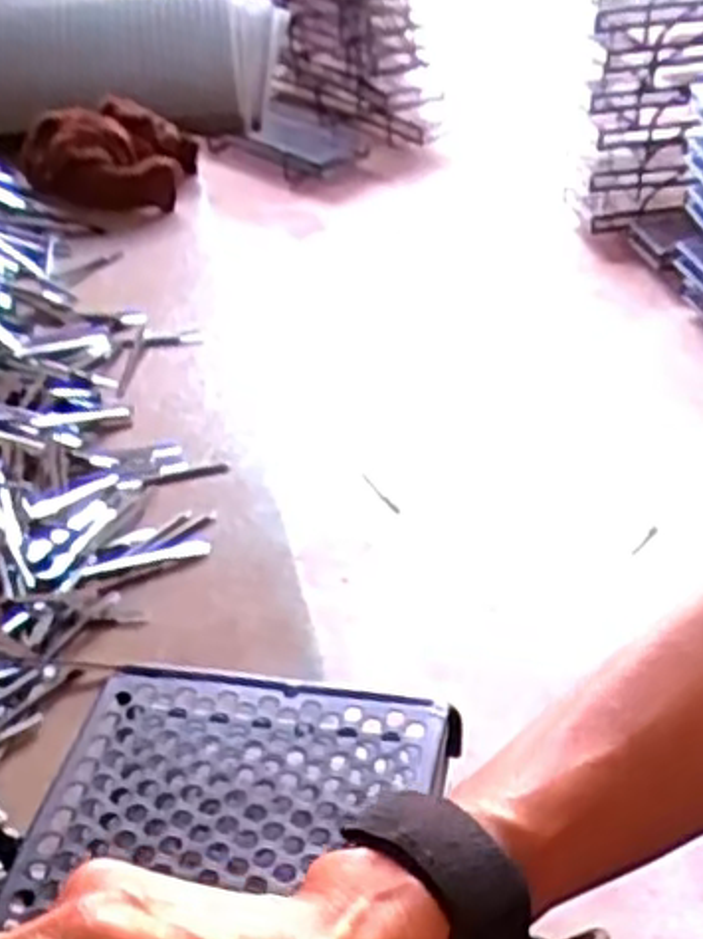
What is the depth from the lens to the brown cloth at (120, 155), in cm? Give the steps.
Opposite edges: (20, 149), (197, 164)
Actual span parallel to the image plane ≈ 13.6 cm
Span in pixels = √((197 - 20)² + (164 - 149)²) = 178 px
Focal length ≈ 1130 px
Depth = focal length · actual span / span in pixels = 1130 · 13.6 / 178 = 86.3 cm
